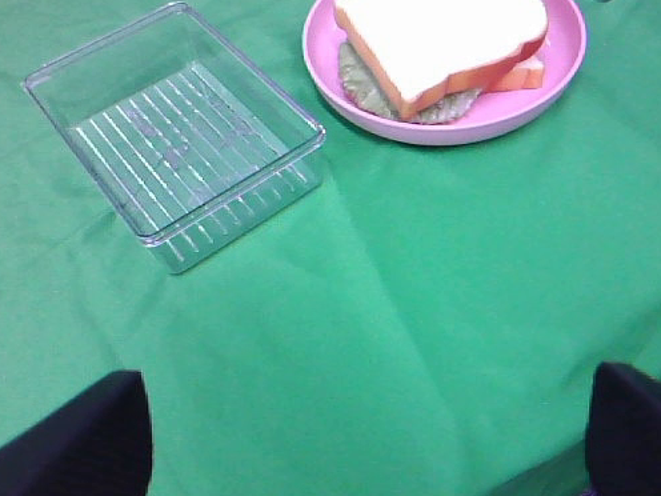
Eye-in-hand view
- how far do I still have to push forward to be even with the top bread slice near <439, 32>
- 0.397 meters
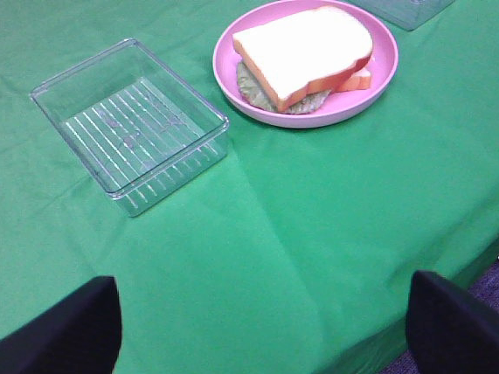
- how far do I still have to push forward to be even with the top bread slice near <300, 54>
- 0.398 meters
